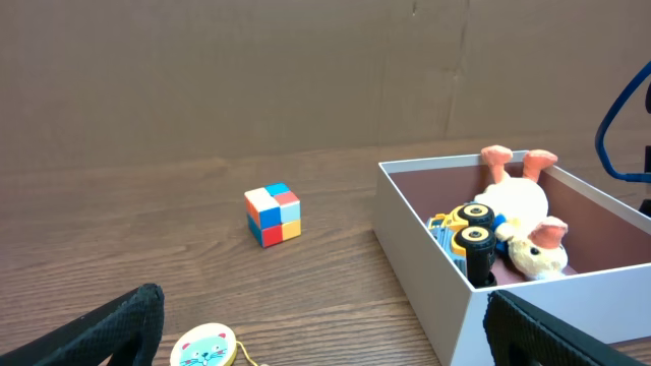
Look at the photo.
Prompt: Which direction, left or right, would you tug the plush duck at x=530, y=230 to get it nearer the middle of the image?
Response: left

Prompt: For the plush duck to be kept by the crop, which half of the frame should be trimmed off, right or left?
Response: left

